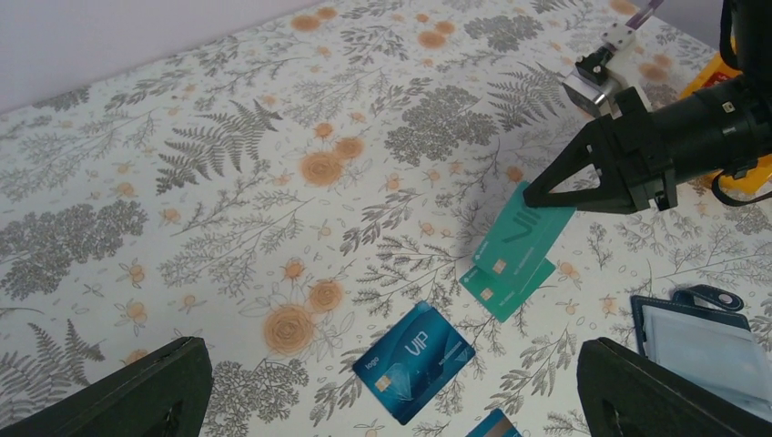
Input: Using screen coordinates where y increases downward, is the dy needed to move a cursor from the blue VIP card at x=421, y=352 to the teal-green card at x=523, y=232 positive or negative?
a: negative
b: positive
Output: a
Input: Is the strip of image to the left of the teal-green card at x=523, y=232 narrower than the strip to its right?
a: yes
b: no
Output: b
